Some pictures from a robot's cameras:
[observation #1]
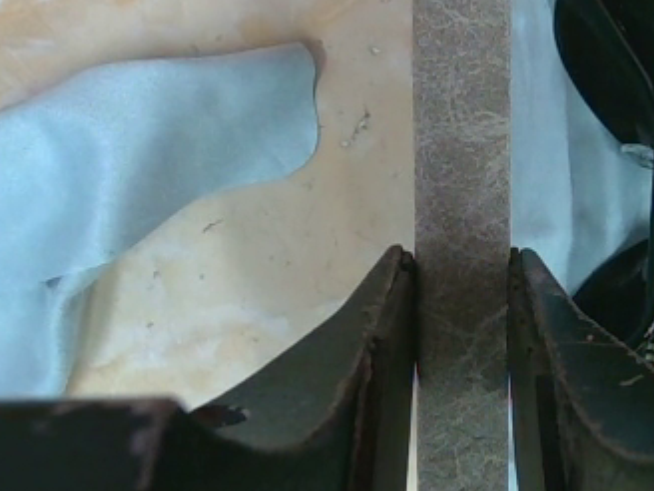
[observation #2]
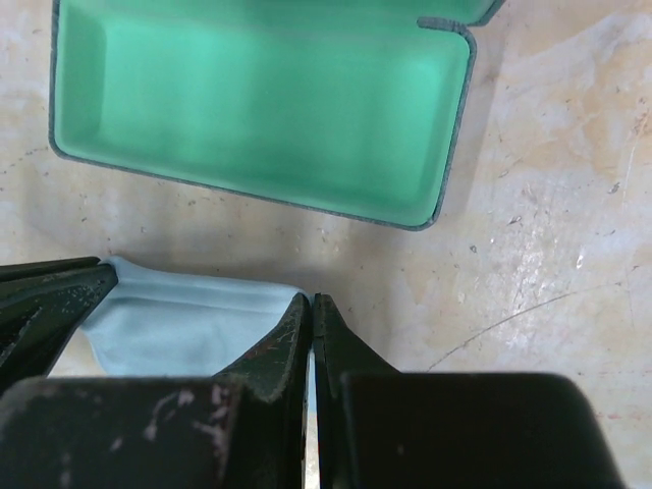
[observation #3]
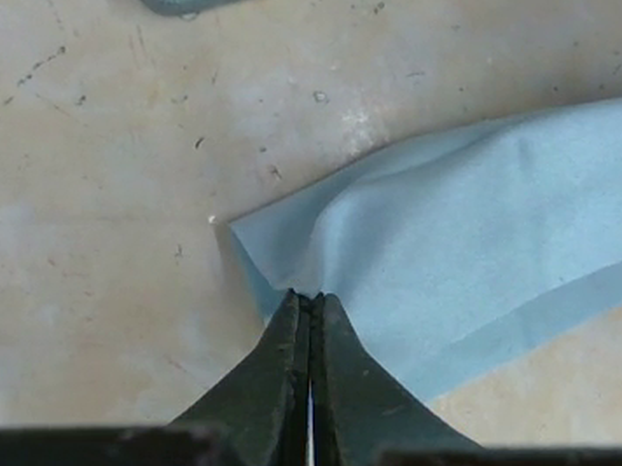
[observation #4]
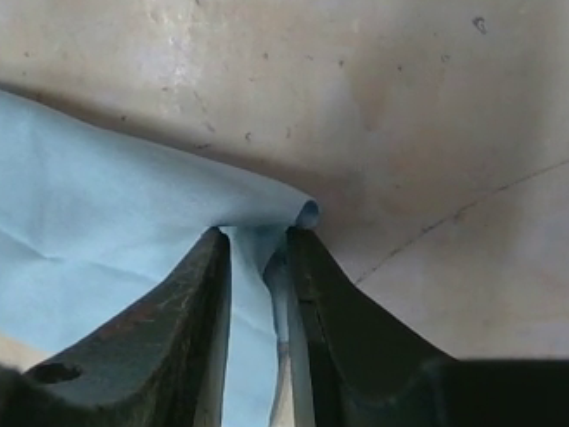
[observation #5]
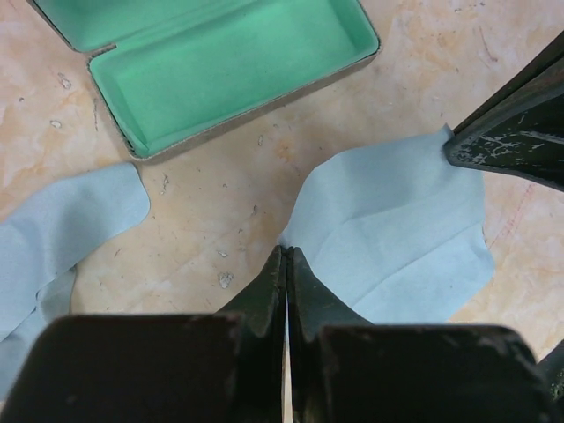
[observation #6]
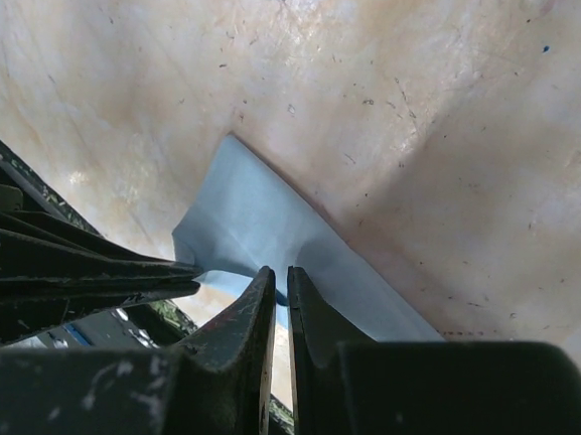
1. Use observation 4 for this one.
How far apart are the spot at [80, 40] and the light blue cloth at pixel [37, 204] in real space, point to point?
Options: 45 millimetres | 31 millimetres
45 millimetres
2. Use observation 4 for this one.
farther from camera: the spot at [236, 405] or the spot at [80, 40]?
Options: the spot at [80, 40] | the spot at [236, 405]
the spot at [236, 405]
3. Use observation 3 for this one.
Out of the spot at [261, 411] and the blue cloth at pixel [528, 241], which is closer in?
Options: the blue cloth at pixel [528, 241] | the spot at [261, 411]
the spot at [261, 411]
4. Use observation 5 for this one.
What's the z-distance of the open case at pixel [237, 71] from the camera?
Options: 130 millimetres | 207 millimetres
207 millimetres
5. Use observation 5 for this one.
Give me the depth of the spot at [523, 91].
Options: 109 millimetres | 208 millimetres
109 millimetres
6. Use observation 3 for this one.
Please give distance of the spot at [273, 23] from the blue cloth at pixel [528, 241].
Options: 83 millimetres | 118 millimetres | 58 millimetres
83 millimetres
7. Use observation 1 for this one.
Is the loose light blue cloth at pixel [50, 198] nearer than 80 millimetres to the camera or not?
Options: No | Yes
No
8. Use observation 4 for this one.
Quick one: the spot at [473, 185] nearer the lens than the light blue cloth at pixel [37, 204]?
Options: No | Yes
Yes
